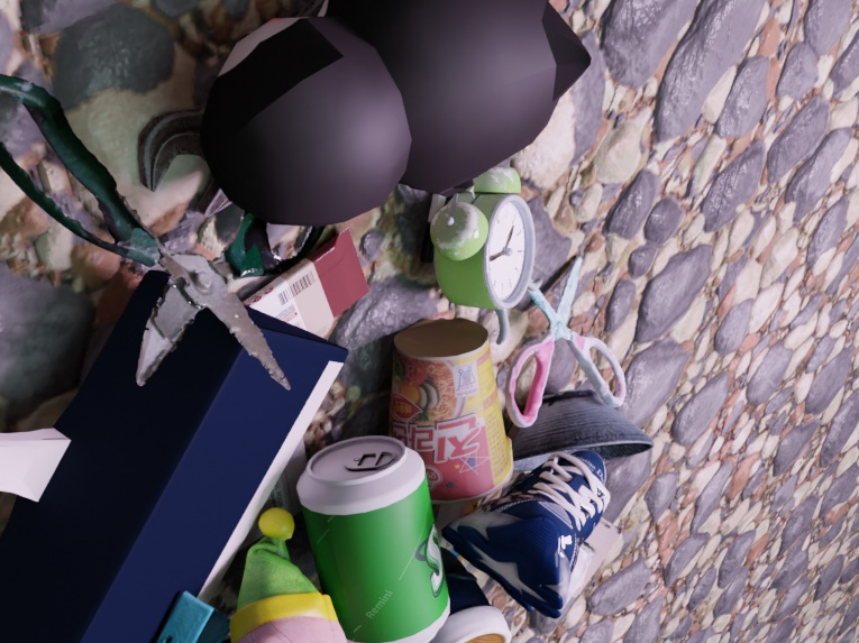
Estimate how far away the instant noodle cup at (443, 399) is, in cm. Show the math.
Edges: (427, 319), (465, 501)
Real span ≈ 13.6 cm
Span in the image = sqrt((465 - 427)^2 + (501 - 319)^2) = 186 px
Focal length ≈ 1030 px
Distance = focal length * real span / span in the image = 1030 * 13.6 / 186 = 75.3 cm
